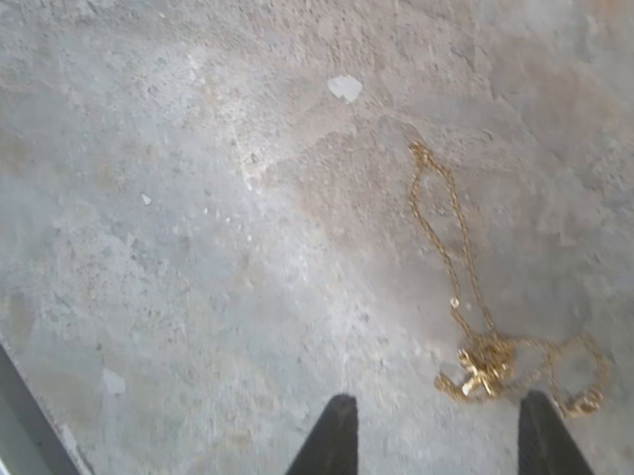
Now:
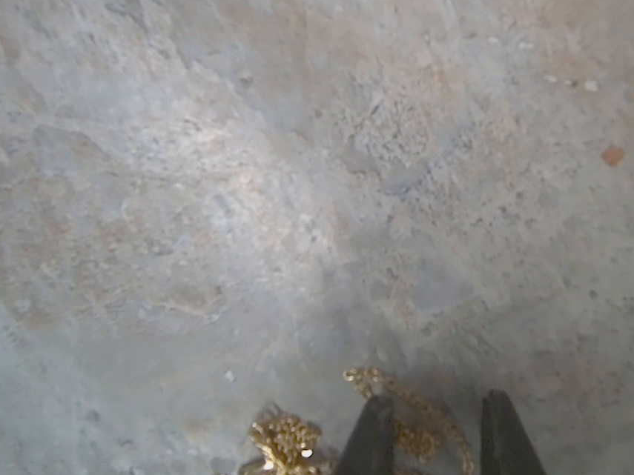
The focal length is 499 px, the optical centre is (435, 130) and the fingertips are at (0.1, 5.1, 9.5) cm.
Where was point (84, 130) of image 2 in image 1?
[414, 124]
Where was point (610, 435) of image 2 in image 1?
out of view
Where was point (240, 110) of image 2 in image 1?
[522, 133]
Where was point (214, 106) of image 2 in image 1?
[505, 126]
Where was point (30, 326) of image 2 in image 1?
[338, 246]
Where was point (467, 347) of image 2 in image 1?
out of view
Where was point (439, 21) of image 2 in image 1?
out of view
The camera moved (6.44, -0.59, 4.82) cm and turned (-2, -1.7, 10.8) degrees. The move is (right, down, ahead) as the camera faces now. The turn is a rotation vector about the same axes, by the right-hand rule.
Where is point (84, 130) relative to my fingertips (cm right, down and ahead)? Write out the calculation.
Same point in image 1: (414, 124)
Lens distortion: small
Without the rotation = (414, 124) rotated by (2, 1.7, -10.8) degrees = (426, 109)
Shift in x = 426 − 84 = 342 px
Pixels from centre = 426 − 435 = -9 px
Depth = (focal length × move right − pixels from centre × move ahead) ÷ shift = (499 × 6.44 − (-9) × 4.82) ÷ 342 = (3213.56 − (-43.38)) ÷ 342 = 3256.94 ÷ 342 = 9.5 cm
Right of the camera = (x − centre x) × depth ÷ focal length = (84 − 435) × 9.5 ÷ 499 = -6.7 cm
Down from the camera = (y − centre y) × depth ÷ focal length = (130 − 130) × 9.5 ÷ 499 = 0.0 cm
Offset = (right, down, depth) − fingertips = (-6.7, 0.0, 9.5) − (0.1, 5.1, 9.5) = (-6.8, -5.1, 0.0) cm
Between the fingers? no
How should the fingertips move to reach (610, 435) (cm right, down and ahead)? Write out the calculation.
Same point in image 1: out of view, so can't triangulate
Depth by eye ≈ 9.7 cm
Right of the camera ≈ 3.4 cm
Down from the camera ≈ 5.5 cm
Offset = (right, down, depth) − fingertips = (3.4, 5.5, 9.7) − (0.1, 5.1, 9.5) = (3.3, 0.4, 0.2) cm
Between the fingers? maybe
